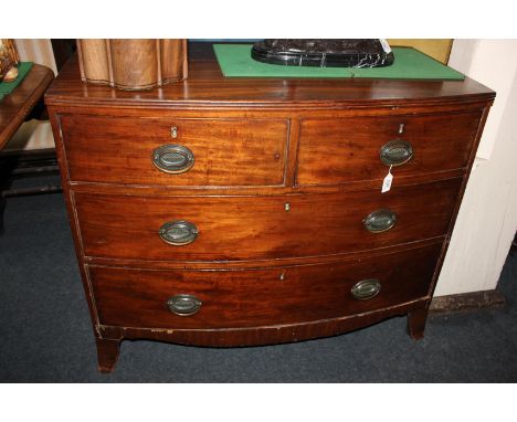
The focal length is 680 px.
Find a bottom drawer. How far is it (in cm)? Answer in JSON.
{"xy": [257, 293], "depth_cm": 189.1}
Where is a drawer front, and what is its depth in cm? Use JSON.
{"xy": [260, 222], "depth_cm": 177.0}
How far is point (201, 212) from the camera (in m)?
1.74
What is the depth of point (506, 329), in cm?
234.8
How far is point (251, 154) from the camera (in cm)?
166.4
